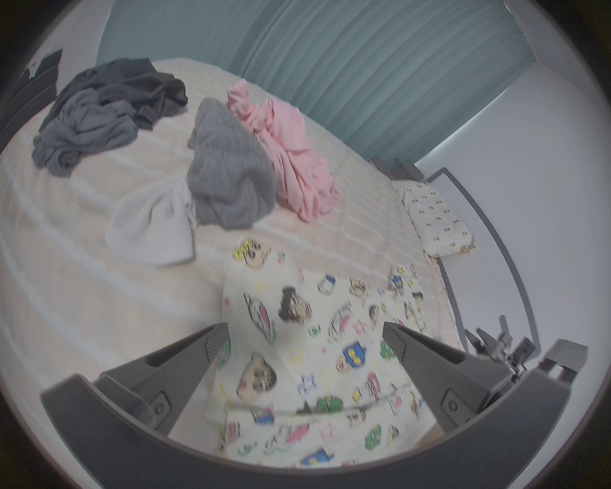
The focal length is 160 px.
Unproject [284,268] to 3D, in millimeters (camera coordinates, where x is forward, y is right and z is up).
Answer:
(211, -26, -32)

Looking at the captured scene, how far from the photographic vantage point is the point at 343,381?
193 mm

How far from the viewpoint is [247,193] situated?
7.51 inches

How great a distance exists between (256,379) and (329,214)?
0.349m

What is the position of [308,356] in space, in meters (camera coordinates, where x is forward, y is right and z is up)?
(0.189, 0.004, -0.145)

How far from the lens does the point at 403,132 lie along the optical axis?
3.747ft

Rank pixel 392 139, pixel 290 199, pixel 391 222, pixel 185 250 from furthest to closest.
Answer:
1. pixel 392 139
2. pixel 391 222
3. pixel 290 199
4. pixel 185 250

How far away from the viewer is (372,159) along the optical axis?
141.1 cm

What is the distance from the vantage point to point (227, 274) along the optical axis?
18.9 cm

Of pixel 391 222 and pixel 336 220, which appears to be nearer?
pixel 336 220

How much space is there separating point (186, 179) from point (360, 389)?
14.94 inches

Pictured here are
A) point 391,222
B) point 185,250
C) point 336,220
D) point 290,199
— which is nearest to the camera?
point 185,250

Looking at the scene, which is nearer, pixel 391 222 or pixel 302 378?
pixel 302 378

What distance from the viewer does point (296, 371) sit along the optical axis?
0.169 metres

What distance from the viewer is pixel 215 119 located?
5.88 inches

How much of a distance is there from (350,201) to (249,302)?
17.13 inches

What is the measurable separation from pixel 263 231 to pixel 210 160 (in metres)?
0.131

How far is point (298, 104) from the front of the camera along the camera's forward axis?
40.25 inches

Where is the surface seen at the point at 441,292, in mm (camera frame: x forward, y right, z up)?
(706, 733, -256)

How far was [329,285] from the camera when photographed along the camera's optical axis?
25.7 centimetres

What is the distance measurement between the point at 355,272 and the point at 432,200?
1.109 m

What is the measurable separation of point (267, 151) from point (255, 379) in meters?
0.291

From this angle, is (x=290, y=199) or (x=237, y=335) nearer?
(x=237, y=335)
